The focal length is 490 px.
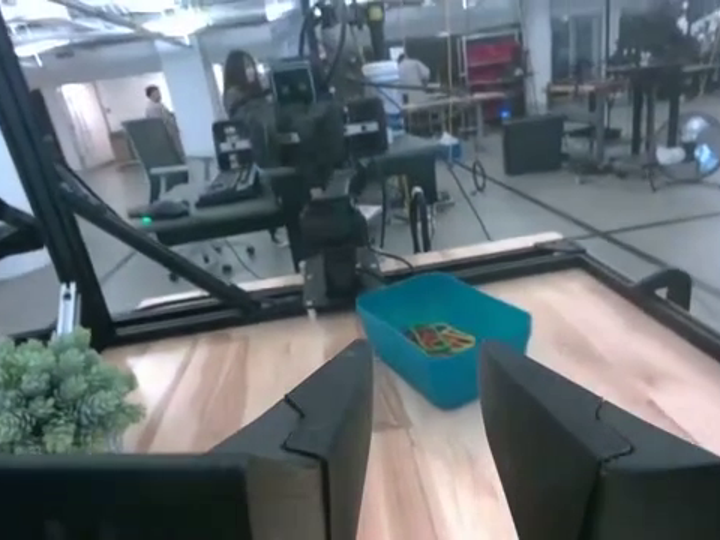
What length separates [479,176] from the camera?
14.942ft

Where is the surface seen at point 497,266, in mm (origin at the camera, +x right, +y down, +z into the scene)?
(217, -6, 756)

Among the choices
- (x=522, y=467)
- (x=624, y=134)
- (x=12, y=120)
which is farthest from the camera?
(x=624, y=134)

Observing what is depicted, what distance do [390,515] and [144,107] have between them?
167.52 inches

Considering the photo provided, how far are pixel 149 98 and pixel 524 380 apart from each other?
14.514ft

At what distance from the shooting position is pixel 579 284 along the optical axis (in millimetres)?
684

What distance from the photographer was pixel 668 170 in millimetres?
3955

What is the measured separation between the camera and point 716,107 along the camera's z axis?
14.033 feet

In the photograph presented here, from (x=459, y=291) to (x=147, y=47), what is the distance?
4.160m

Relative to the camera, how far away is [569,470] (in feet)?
0.212

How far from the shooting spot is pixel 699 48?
13.775 feet

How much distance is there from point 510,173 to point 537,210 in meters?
0.895

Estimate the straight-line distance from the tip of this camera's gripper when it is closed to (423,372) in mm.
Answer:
380

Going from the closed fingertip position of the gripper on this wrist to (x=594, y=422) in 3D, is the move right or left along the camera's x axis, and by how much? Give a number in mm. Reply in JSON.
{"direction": "right", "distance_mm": 17}

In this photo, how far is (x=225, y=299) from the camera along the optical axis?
0.704 m

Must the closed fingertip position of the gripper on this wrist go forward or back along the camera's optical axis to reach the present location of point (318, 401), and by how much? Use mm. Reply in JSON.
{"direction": "back", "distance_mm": 34}

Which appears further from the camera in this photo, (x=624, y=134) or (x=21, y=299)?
(x=624, y=134)

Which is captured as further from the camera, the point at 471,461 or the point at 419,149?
the point at 419,149

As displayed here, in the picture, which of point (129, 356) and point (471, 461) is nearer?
point (471, 461)

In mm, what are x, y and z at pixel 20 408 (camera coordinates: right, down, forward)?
(-256, 105, 377)

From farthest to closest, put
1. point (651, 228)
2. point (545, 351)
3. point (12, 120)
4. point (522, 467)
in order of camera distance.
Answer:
point (651, 228)
point (12, 120)
point (545, 351)
point (522, 467)

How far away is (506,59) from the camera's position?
4.383 m

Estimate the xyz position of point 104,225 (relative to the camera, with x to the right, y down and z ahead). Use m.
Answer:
(-0.340, -0.059, 0.662)

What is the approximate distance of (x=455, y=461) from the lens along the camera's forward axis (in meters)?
0.410

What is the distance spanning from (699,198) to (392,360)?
4027mm

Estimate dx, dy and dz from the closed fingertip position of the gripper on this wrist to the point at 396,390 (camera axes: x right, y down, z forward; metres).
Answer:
(0.024, 0.109, 0.408)

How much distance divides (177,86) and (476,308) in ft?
12.756
